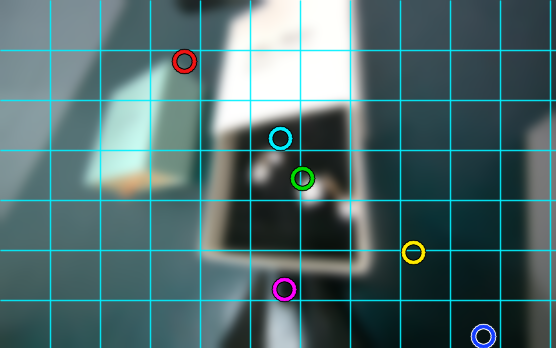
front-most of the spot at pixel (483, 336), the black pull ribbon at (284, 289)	spot at pixel (483, 336)
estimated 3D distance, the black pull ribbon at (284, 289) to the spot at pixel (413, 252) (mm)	66
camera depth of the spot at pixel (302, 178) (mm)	101
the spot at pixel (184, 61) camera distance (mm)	236
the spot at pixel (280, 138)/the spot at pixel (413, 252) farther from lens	spot at pixel (280, 138)
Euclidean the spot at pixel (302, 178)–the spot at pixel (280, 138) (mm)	27
